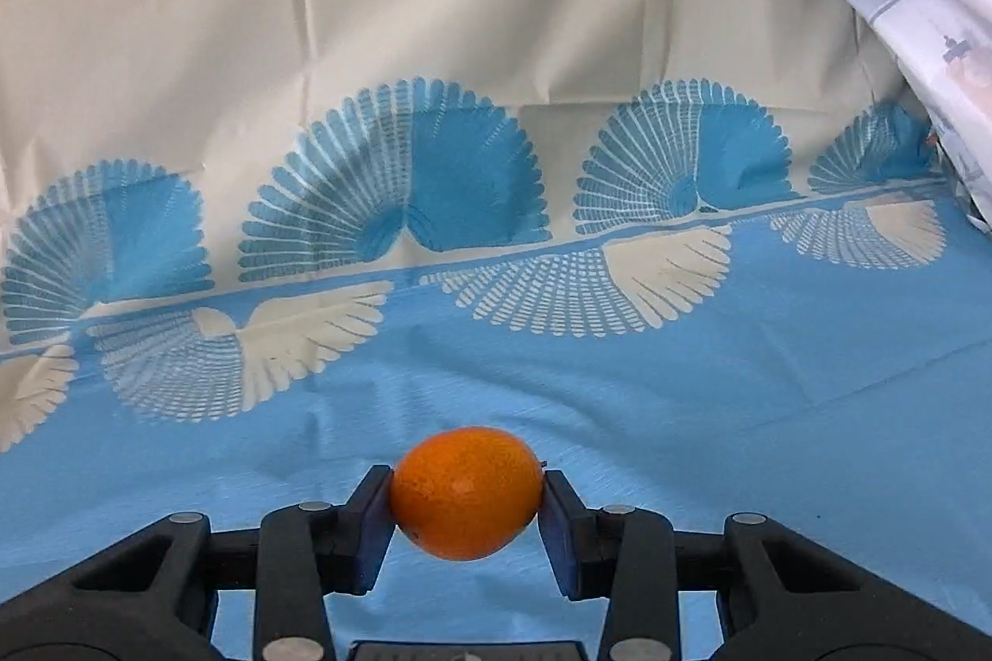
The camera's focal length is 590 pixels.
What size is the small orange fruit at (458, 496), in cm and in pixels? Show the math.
True size ≈ 3.2 cm
Opposite edges: (407, 535), (527, 446)
Size in pixels = √((527 - 407)² + (535 - 446)²) = 149 px
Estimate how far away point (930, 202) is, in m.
0.498
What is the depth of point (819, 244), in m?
0.461
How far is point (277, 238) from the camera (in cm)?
44.8
